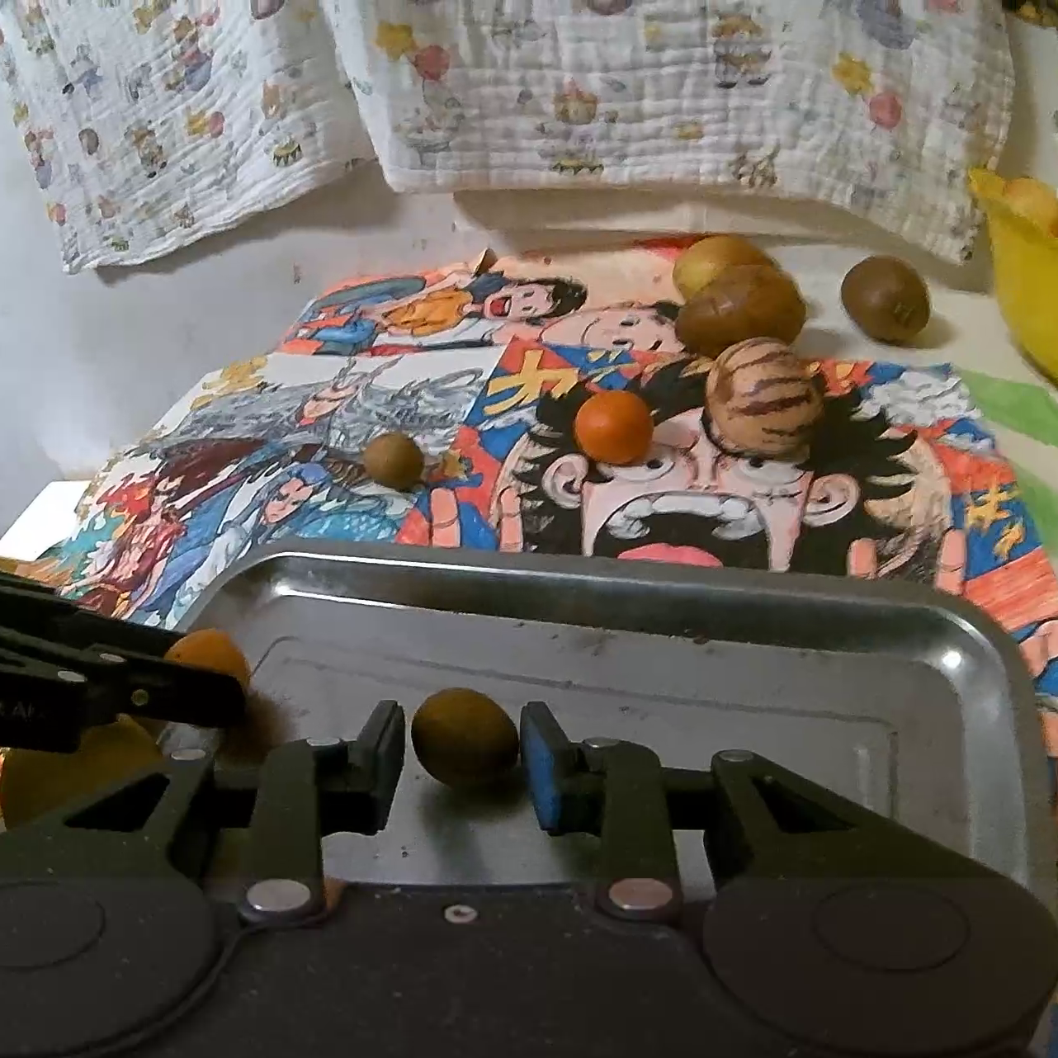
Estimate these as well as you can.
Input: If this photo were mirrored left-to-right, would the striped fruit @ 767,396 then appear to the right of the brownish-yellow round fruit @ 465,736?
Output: no
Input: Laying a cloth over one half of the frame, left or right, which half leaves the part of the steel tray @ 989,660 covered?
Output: right
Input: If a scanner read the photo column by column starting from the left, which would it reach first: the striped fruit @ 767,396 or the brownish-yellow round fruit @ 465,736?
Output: the brownish-yellow round fruit
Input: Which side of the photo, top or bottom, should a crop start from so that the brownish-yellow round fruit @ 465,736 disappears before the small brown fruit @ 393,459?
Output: bottom
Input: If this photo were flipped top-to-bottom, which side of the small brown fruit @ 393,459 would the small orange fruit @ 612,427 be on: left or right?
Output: right
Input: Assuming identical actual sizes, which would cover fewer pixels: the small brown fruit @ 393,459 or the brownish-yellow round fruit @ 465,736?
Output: the small brown fruit
